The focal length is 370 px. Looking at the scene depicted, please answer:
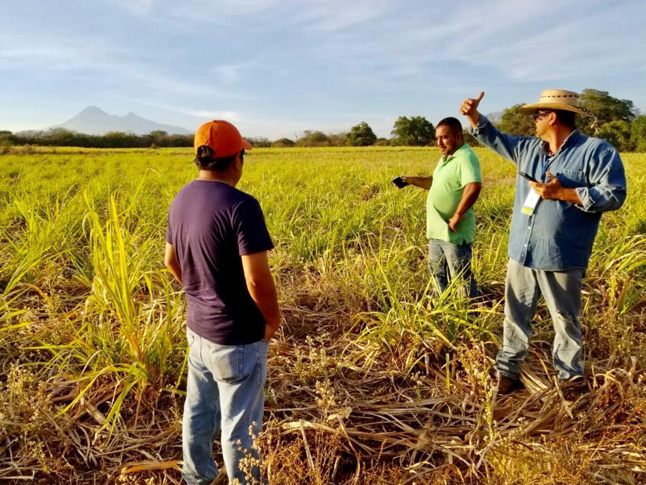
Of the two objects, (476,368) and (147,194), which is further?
(147,194)

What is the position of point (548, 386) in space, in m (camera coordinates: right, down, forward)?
(1.28, 0.82, 2.12)

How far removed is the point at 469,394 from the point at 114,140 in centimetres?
5017

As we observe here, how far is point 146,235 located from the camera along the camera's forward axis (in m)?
4.23

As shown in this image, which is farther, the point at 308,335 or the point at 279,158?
the point at 279,158

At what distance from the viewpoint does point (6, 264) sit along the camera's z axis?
3.15 meters

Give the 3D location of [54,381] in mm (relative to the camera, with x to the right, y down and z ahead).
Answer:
(-1529, 793, 2129)

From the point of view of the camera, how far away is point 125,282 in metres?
1.86

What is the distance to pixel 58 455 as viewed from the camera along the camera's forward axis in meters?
1.75

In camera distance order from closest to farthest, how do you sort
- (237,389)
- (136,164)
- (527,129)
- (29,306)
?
(237,389) → (29,306) → (136,164) → (527,129)

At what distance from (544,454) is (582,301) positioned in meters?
1.90

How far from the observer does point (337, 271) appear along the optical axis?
11.0ft

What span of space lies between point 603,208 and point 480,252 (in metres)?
1.94

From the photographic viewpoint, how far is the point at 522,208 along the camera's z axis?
2076 millimetres

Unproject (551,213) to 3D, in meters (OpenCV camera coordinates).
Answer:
(1.19, -0.15, 1.94)

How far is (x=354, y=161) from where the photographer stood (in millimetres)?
14852

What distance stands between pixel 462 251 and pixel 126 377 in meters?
2.32

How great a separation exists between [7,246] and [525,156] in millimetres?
4378

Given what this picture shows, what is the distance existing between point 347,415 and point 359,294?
1.47 m

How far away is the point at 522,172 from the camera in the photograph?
6.98ft

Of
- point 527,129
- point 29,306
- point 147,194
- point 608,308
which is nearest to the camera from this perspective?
point 608,308

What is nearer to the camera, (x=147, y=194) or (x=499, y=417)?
(x=499, y=417)

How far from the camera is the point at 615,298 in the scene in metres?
2.82
